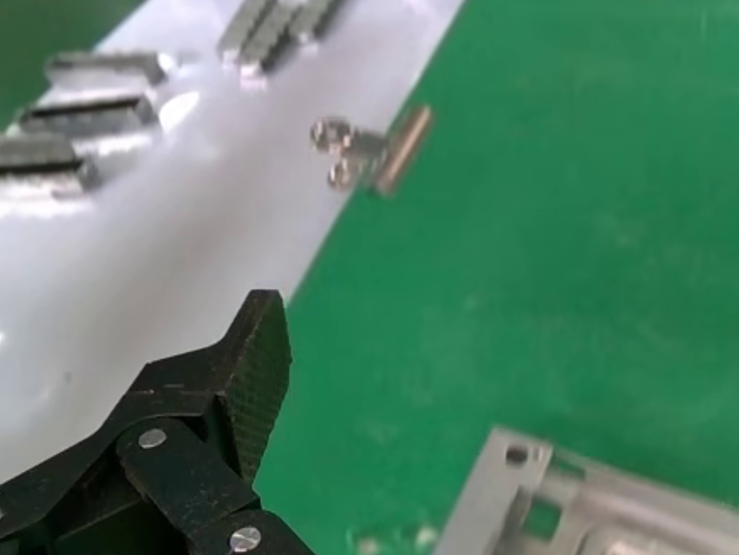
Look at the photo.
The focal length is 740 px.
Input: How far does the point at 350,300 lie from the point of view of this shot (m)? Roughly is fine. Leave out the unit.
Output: 0.37
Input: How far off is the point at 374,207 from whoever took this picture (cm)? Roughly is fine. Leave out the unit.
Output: 41
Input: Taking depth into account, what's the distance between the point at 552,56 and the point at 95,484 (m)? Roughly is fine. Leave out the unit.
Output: 0.42
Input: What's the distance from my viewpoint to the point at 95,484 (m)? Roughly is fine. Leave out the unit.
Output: 0.11
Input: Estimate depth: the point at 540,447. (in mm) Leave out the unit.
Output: 286
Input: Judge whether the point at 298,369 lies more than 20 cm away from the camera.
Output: Yes
